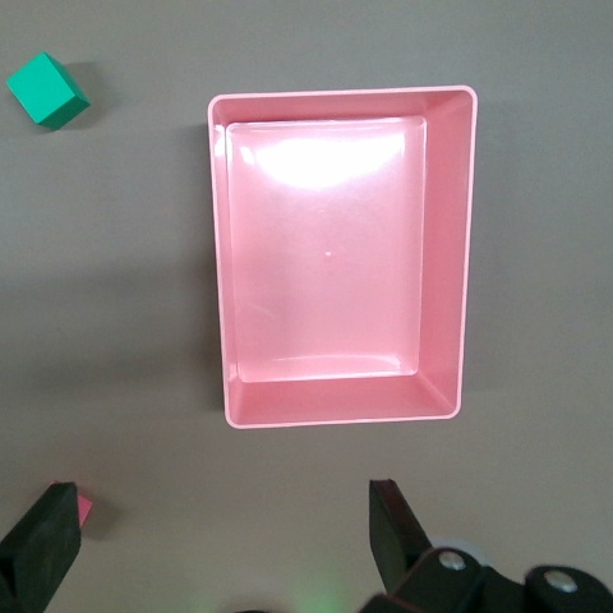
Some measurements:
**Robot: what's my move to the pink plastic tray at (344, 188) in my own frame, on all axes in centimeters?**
right 11.1 centimeters, up 14.7 centimeters, forward 40.4 centimeters

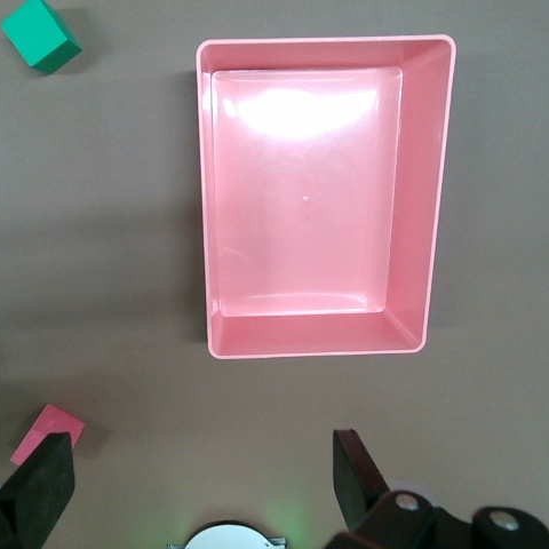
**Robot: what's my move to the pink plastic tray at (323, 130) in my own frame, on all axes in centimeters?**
right 12.1 centimeters, up 18.8 centimeters, forward 37.7 centimeters

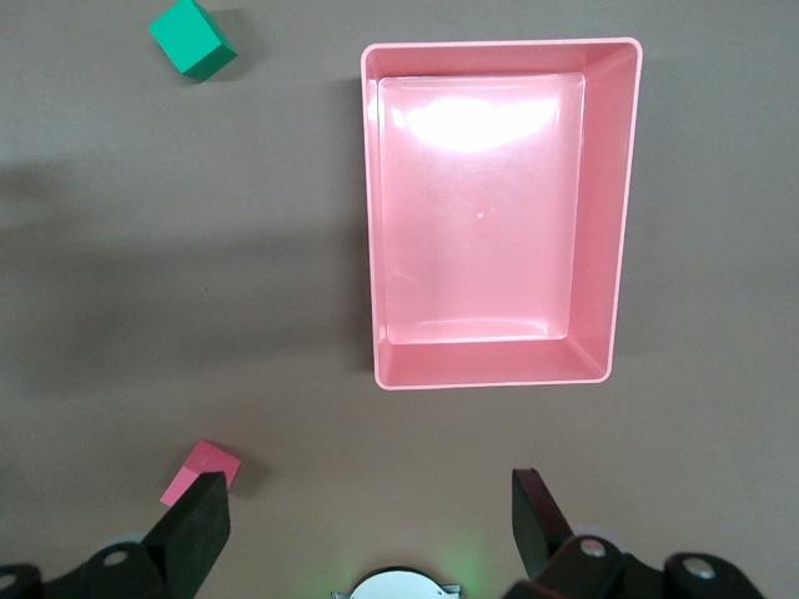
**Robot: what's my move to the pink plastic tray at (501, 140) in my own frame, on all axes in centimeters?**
right 12.1 centimeters, up 19.1 centimeters, forward 38.0 centimeters

